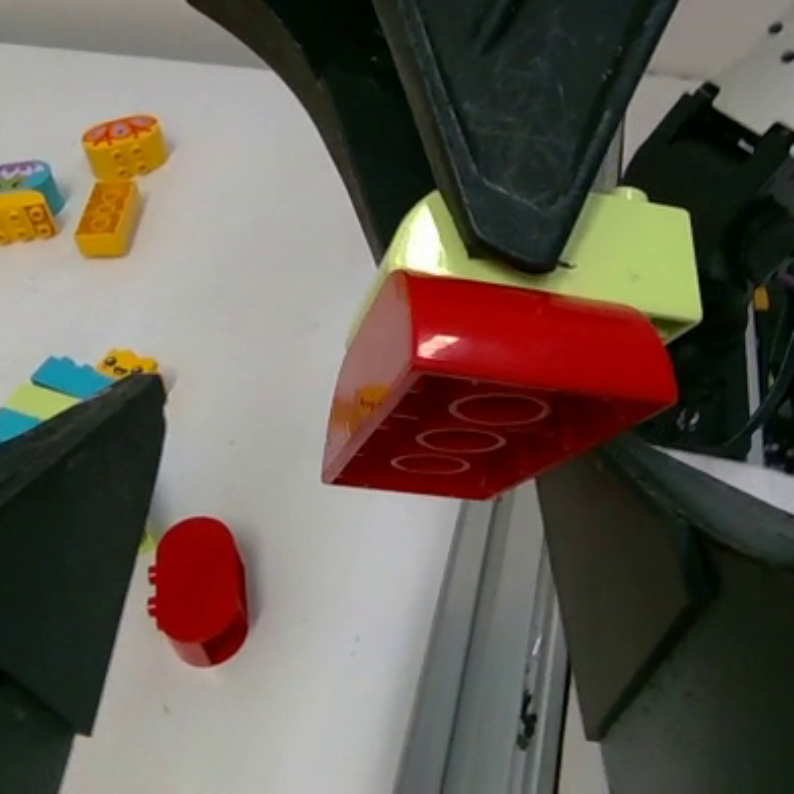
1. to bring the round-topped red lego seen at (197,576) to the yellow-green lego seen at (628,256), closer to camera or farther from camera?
closer
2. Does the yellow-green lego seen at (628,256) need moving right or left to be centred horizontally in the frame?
left
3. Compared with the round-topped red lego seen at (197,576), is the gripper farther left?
nope
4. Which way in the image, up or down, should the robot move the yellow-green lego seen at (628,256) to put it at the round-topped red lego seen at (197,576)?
down
